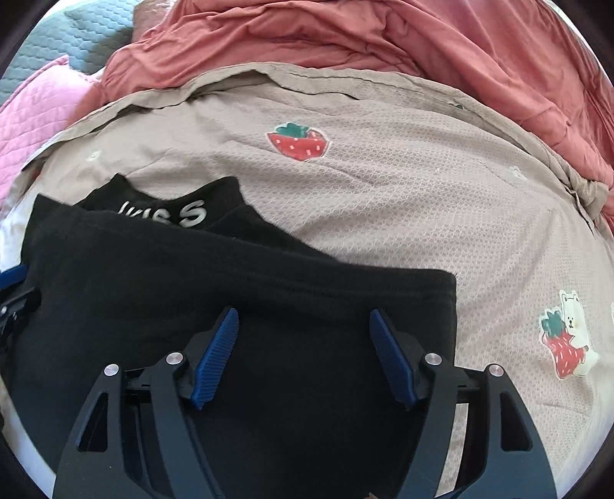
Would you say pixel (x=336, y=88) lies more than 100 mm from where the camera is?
yep
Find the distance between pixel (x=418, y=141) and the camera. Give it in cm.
19.6 cm
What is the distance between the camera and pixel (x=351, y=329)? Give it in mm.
109 mm
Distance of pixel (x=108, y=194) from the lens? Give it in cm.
15.5 cm
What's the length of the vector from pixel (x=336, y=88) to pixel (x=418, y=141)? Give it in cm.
13.2 cm
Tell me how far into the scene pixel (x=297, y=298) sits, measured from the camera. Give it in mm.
111 mm
